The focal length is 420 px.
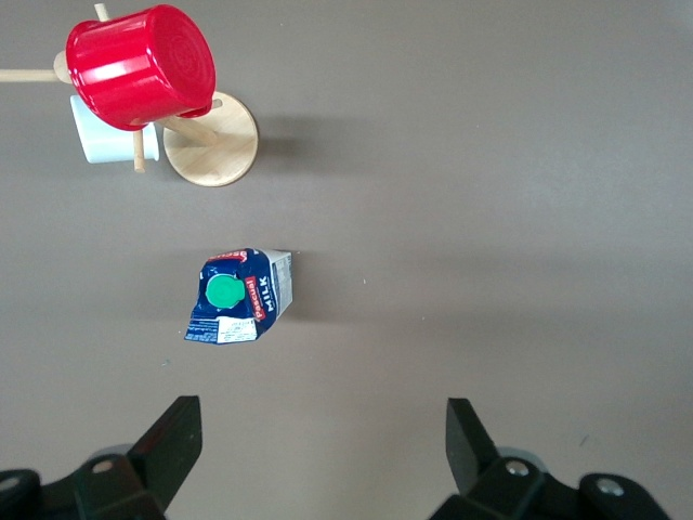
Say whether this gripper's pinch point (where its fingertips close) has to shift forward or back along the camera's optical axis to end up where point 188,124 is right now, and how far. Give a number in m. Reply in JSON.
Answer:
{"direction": "forward", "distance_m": 0.298}

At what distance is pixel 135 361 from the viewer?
60.8 centimetres

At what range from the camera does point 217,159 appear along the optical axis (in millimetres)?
561

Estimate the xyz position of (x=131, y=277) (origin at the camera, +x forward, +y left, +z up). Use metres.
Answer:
(0.592, 0.310, -0.019)

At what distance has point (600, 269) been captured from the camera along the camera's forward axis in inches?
23.02

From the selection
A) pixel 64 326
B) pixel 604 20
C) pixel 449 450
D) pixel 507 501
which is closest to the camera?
pixel 507 501

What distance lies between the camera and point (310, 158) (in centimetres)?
56.9

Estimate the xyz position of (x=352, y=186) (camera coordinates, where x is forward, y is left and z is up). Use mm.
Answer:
(574, -3, 106)

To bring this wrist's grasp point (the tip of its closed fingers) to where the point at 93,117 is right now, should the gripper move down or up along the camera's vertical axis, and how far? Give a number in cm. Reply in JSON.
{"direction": "up", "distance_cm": 20.4}

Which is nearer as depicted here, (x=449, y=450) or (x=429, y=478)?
(x=449, y=450)

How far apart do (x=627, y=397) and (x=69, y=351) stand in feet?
2.682

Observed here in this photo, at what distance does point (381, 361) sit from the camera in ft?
1.983

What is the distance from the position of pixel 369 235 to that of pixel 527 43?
0.327 meters

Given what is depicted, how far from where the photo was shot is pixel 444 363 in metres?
0.604

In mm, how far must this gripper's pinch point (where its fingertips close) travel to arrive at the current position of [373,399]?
469

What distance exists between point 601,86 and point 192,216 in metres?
0.580

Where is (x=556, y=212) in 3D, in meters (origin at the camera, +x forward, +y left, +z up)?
(0.576, -0.284, 0.071)

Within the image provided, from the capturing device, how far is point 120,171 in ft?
1.881

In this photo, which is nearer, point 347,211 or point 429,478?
point 347,211

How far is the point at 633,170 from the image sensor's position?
568 mm

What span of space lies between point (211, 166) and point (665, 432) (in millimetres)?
757

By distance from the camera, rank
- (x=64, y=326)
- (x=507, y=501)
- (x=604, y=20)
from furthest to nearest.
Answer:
(x=64, y=326)
(x=604, y=20)
(x=507, y=501)

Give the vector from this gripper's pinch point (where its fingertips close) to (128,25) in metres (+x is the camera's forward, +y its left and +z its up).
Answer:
(0.102, 0.132, 0.215)

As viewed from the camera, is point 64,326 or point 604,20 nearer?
point 604,20

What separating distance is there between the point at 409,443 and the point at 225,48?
611 mm

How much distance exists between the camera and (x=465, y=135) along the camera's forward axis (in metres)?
0.564

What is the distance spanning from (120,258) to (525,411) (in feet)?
2.046
